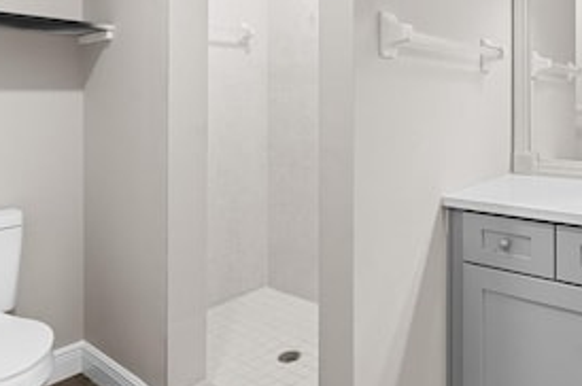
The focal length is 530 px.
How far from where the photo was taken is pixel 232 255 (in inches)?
124

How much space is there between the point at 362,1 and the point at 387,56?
0.56 ft

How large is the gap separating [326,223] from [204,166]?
2.83ft

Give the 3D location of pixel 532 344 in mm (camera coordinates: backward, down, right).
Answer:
(-1519, 445, 712)

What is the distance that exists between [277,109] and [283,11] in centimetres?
56

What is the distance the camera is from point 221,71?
9.72 feet

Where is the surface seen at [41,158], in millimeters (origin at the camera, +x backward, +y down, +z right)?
(-2467, -171, -972)

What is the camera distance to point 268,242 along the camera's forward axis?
3300 mm

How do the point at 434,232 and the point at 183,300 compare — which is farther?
the point at 183,300

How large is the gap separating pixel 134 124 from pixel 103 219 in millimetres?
482

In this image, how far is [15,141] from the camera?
94.2 inches

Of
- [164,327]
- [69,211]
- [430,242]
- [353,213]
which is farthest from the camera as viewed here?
[69,211]

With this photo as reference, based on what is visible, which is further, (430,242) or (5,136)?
(5,136)

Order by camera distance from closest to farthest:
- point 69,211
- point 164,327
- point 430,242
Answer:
point 430,242, point 164,327, point 69,211

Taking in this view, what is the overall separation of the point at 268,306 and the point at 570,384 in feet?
6.10

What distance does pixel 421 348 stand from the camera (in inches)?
65.1

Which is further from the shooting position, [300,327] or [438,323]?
[300,327]

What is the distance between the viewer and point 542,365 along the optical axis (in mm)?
1503

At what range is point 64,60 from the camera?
246cm

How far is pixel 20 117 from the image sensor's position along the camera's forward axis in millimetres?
2391

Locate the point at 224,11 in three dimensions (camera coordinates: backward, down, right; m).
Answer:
(-2.91, -0.99, -0.34)

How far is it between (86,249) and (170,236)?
687mm

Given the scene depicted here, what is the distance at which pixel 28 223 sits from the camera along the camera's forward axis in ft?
8.13
